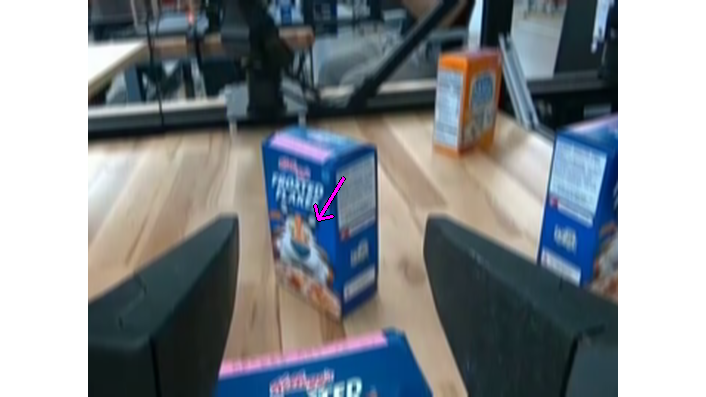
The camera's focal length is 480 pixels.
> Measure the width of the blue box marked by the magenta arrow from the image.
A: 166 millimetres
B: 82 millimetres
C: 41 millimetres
B
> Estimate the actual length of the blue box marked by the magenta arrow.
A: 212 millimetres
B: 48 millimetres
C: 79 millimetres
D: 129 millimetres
D
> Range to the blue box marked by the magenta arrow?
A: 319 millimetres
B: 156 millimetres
A
